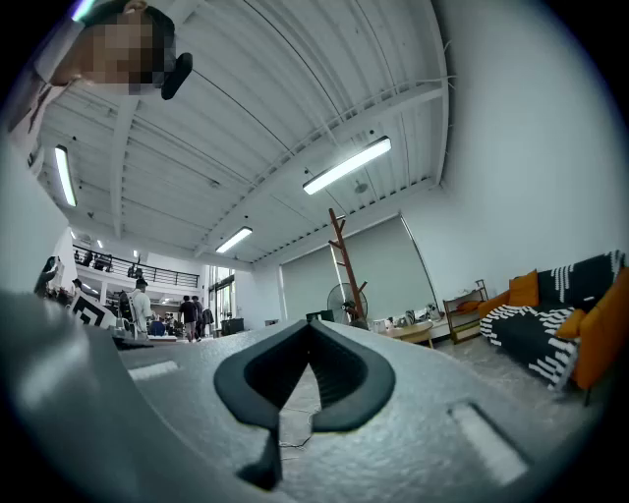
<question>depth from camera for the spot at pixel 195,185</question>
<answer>1.74 m.</answer>
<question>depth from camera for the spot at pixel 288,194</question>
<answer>2.37 m.</answer>
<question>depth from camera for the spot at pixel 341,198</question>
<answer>2.71 m.</answer>
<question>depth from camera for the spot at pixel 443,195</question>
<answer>2.33 m.</answer>
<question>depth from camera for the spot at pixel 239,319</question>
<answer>4.12 m.</answer>
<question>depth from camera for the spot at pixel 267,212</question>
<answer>2.69 m.</answer>
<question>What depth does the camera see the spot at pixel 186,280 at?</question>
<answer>4.88 m.</answer>
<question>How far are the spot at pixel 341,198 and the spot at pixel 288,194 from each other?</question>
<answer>1.01 m.</answer>
